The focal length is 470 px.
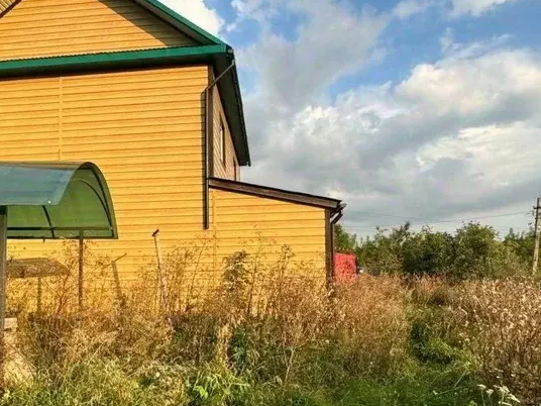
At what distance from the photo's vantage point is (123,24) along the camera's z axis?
10.2 metres

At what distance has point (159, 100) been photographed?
394 inches

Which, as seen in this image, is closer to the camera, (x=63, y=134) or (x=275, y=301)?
(x=275, y=301)

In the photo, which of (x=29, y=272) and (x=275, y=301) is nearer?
(x=275, y=301)

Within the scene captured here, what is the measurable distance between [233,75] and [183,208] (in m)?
3.41

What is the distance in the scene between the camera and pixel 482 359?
17.8ft

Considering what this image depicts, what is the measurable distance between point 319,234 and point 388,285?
2.88m

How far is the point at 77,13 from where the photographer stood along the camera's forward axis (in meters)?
10.3

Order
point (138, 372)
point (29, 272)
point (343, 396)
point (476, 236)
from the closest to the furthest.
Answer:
point (138, 372), point (343, 396), point (29, 272), point (476, 236)

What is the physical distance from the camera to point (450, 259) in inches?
893

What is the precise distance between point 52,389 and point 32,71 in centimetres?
865

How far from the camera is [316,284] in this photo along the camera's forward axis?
273 inches

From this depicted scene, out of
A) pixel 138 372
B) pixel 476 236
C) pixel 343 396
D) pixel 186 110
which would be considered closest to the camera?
pixel 138 372

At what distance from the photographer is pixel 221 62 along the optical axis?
10.3 m

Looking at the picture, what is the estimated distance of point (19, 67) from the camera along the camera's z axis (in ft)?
32.5

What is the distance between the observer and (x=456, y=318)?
9.20 metres

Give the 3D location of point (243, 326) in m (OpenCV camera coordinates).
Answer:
(-0.33, 1.48, 5.52)

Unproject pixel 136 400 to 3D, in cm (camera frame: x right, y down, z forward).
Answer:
(-108, 159, 360)

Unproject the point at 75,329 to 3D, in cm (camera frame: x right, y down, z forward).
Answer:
(-173, 112, 392)

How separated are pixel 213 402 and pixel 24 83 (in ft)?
29.7

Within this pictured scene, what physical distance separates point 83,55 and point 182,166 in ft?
10.7

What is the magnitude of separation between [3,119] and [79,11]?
115 inches
